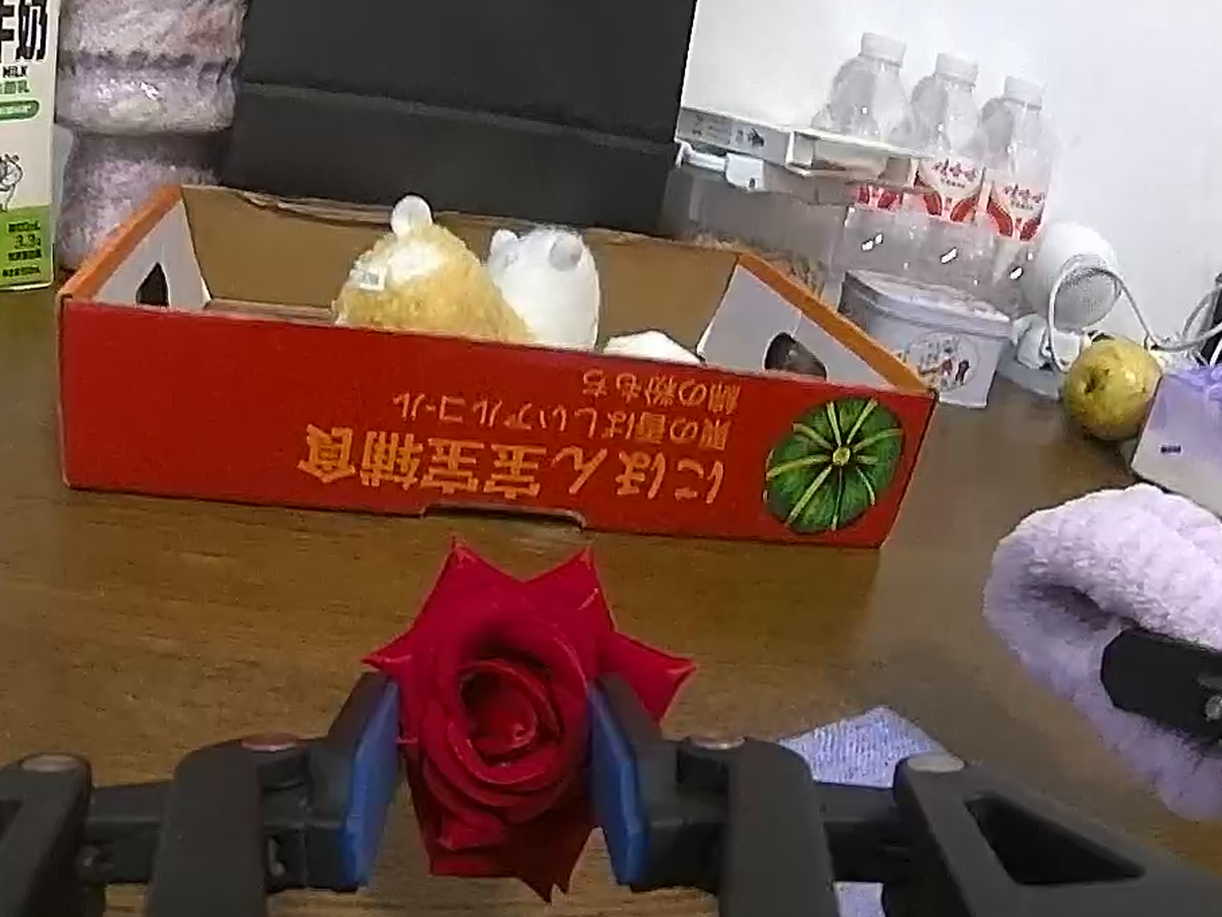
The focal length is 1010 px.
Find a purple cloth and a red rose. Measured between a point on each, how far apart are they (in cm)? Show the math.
Purple cloth: at (1109, 560), depth ~ 21.3 cm
Red rose: at (497, 663), depth ~ 15.4 cm
Offset across the image ~ 15.0 cm
Depth offset = 21.3 - 15.4 = 5.9 cm
Distance = sqrt(offset across the image**2 + depth offset**2) = sqrt(15.0**2 + 5.9**2) = 16.1 cm
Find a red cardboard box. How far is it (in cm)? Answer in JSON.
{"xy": [205, 365], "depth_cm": 32.5}
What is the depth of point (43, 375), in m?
0.434
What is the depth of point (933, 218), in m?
0.650
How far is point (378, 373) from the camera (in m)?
0.335
